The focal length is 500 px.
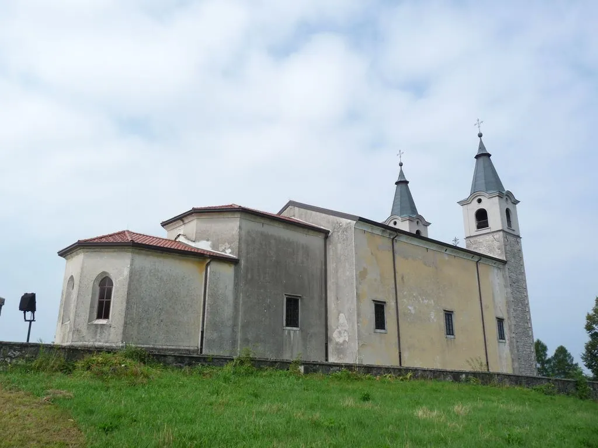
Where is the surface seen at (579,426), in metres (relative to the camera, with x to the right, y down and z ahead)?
(6.20, 4.48, 11.09)

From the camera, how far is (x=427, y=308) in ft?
82.5

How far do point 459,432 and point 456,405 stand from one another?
3272 mm

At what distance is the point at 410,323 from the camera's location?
78.6 feet

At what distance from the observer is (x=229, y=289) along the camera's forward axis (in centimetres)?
1905

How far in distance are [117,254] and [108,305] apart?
5.92 ft

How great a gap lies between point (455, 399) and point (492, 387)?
579 centimetres

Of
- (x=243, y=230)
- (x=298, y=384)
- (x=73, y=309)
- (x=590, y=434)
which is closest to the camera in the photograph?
(x=590, y=434)

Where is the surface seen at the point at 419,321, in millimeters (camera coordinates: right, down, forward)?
(5861, 4749, 24453)

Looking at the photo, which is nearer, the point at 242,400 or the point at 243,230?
the point at 242,400

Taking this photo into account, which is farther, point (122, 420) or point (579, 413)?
point (579, 413)

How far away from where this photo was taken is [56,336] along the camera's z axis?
18156mm

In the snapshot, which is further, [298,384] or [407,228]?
[407,228]

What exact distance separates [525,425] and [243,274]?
1154 cm

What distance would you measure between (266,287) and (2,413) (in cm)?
1226

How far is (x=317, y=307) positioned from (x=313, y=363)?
19.5 feet

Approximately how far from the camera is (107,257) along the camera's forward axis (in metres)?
17.6

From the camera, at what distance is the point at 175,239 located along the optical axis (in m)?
21.6

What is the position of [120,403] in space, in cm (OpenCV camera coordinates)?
(-337, 339, 943)

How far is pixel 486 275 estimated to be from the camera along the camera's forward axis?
29828mm

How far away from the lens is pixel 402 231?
2455cm

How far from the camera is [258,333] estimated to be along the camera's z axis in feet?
63.5

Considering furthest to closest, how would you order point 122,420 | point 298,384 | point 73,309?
point 73,309 → point 298,384 → point 122,420
